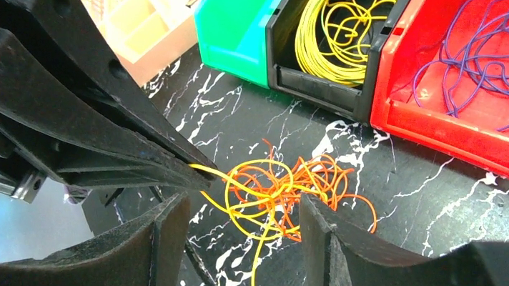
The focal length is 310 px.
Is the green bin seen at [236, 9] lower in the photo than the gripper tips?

no

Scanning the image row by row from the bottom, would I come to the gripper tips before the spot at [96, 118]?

yes

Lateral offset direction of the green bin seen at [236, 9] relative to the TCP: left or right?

left

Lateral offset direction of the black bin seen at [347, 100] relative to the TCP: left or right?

right

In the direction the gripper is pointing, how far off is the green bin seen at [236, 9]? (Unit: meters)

approximately 0.324 meters

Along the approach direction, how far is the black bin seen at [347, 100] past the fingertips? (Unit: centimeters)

approximately 13.3 centimeters

